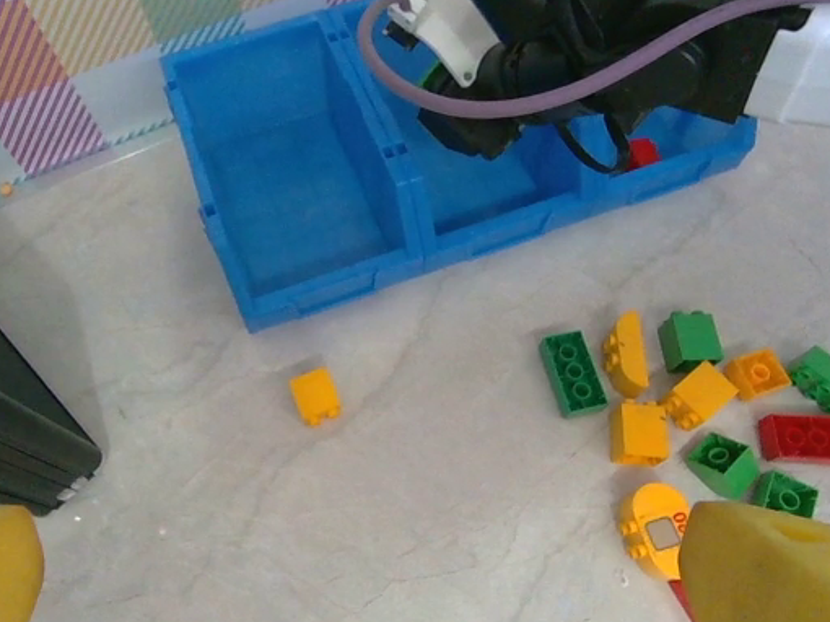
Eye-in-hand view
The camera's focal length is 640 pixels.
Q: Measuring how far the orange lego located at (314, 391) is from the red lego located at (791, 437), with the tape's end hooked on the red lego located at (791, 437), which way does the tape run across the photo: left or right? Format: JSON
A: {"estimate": "left"}
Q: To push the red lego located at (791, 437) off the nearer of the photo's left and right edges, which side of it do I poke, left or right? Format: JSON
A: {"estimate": "left"}
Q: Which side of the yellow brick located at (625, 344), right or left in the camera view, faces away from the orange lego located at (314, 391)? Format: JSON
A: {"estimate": "right"}
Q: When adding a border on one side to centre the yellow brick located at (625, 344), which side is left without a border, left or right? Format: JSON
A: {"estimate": "left"}
